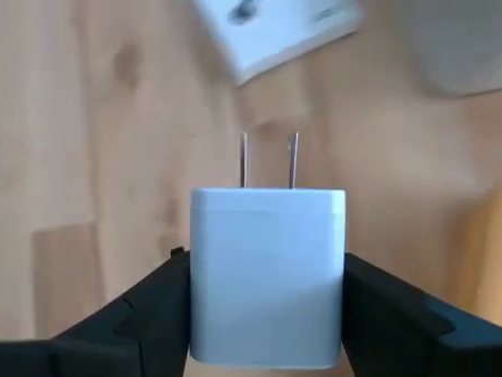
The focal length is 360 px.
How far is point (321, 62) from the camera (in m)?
0.221
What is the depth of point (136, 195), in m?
0.207
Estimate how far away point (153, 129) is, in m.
0.216
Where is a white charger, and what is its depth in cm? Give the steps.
Position in the image: (268, 232)
Edge pixels: (191, 251), (343, 252)
Size in pixels = √((343 − 191)² + (252 − 251)²) = 152 px
Physical size ≈ 3.6 cm
Depth = focal length × physical size / size in pixels = 360 × 3.6 / 152 = 8.5 cm
